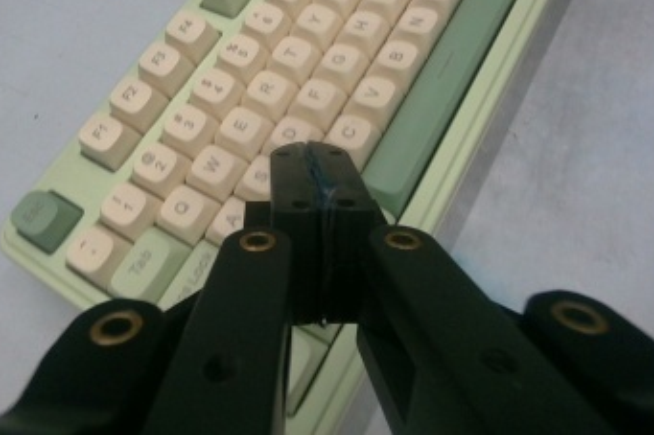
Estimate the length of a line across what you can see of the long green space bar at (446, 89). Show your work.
Physical size ≈ 1.8 cm
Opposite edges: (419, 75), (463, 98)
Apparent size = √((463 − 419)² + (98 − 75)²) = 50 px
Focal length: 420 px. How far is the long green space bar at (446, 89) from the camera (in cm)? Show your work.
Depth = focal length × physical size ÷ apparent size = 420 × 1.8 ÷ 50 = 15.1 cm
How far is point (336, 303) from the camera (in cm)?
8.9
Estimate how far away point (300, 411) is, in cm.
12.1
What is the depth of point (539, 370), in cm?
5.1
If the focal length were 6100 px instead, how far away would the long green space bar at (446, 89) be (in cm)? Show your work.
Depth = focal length × physical size ÷ apparent size = 6100 × 1.8 ÷ 50 = 219.6 cm
